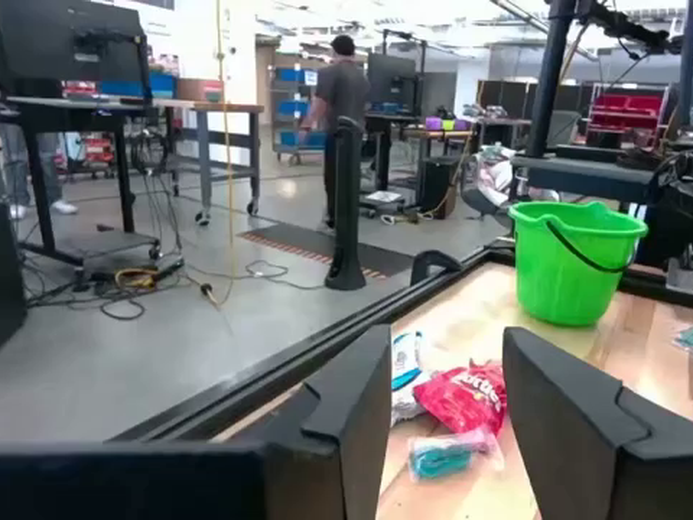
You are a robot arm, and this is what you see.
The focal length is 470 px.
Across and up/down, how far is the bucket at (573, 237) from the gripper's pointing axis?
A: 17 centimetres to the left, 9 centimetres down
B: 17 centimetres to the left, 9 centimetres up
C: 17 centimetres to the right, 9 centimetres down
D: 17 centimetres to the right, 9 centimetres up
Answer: C
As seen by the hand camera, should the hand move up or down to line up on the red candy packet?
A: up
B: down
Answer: B
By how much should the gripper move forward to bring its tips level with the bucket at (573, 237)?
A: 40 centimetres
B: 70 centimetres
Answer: A
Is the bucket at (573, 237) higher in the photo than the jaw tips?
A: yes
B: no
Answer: A
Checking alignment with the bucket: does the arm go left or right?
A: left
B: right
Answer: B
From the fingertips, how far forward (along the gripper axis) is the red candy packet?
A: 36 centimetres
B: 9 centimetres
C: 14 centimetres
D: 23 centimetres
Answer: D
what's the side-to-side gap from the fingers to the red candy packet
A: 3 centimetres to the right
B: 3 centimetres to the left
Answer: A
